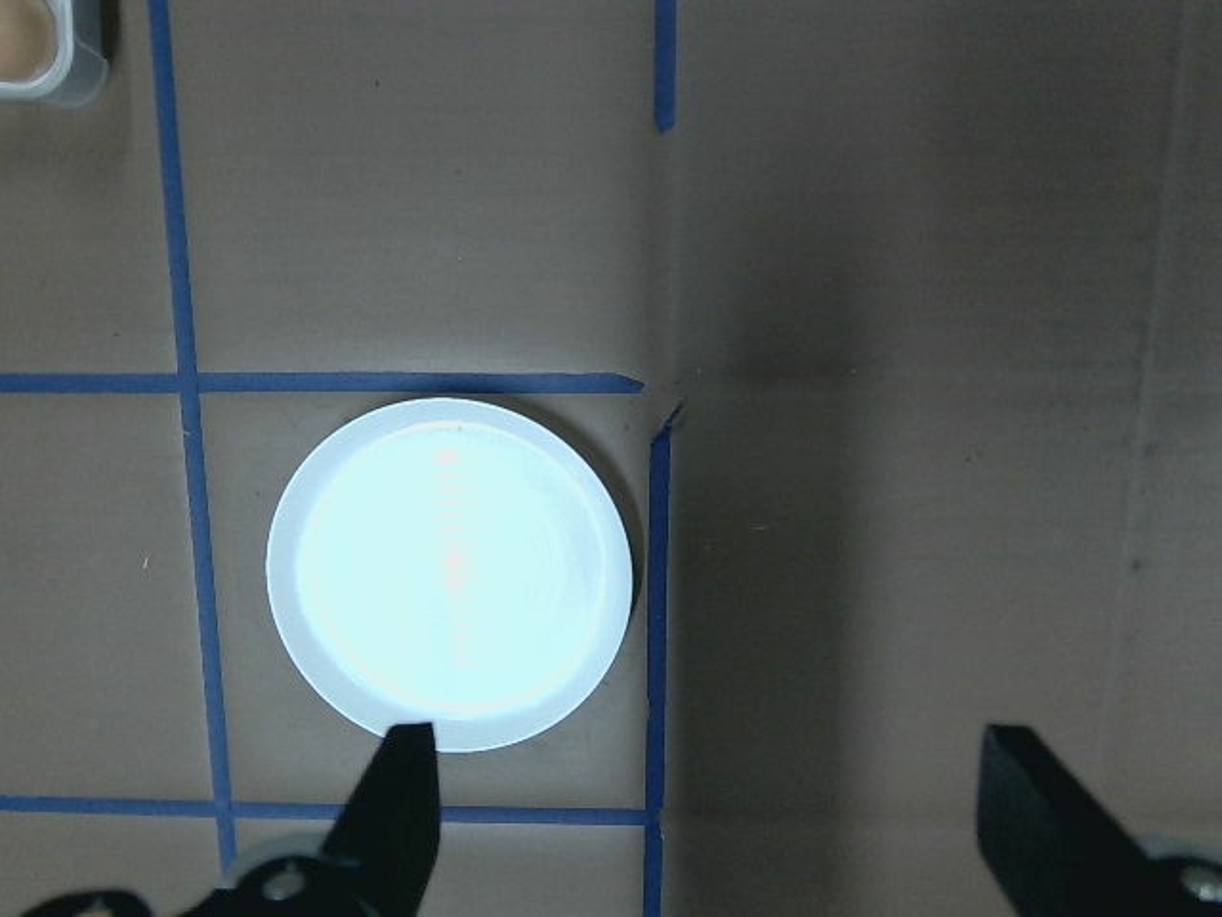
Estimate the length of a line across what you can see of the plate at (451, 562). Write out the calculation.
True span ~ 18.5 cm
Edge pixels: (271, 527), (628, 619)
Span in the image = sqrt((628 - 271)**2 + (619 - 527)**2) = 369 px
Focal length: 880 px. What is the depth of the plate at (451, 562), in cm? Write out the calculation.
Distance = focal length * true span / span in the image = 880 * 18.5 / 369 = 44.1 cm
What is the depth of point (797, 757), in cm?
46.8
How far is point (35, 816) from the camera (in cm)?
49.1
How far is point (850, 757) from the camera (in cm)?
46.7
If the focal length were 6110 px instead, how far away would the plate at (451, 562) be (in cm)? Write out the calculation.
Distance = focal length * true span / span in the image = 6110 * 18.5 / 369 = 306.3 cm
